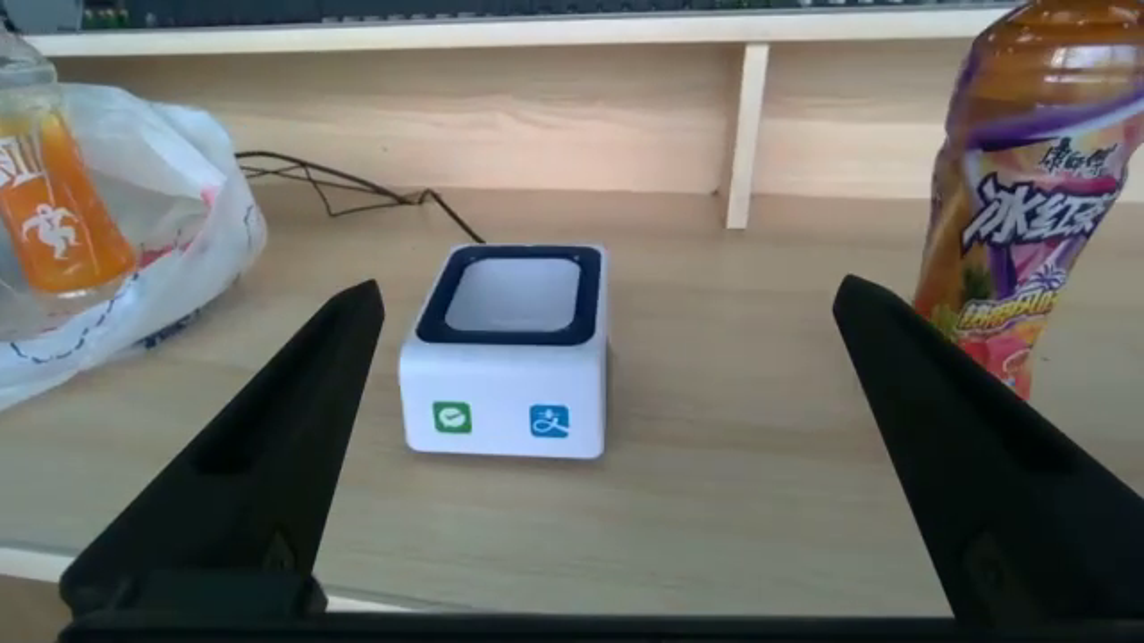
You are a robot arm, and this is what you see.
- What is the distance between the camera and the scanner? Report lengths in meters.
- about 0.266 meters
- Is the scanner small enough across to fit a 0.22 meters opening? Answer yes or no.
- yes
